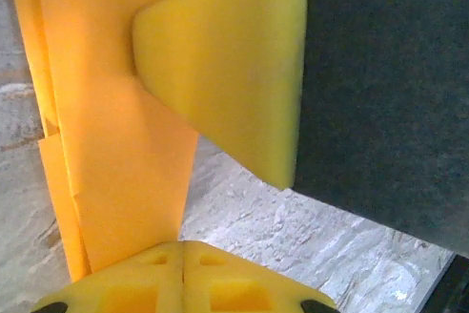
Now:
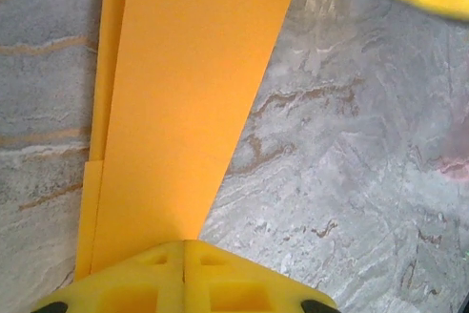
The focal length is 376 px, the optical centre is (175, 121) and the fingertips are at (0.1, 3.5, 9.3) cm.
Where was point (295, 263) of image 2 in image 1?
[288, 214]
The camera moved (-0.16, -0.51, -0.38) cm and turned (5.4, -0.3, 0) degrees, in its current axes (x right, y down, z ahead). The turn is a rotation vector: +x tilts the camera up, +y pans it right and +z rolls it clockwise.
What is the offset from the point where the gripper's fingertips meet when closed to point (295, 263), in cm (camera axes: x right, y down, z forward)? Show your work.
In image 1: (288, 214)
Lens distortion: small, but there's too little parallax to triangulate reliably
Estimated depth ≈ 12.7 cm
Right of the camera = (x − centre x) × depth ÷ focal length = (295 − 175) × 12.7 ÷ 376 = 4.1 cm
Down from the camera = (y − centre y) × depth ÷ focal length = (263 − 121) × 12.7 ÷ 376 = 4.8 cm
Offset = (right, down, depth) − fingertips = (4.1, 4.8, 12.7) − (0.1, 3.5, 9.3) = (4.0, 1.3, 3.4) cm
If I closed now, would that point be between the fingertips? no
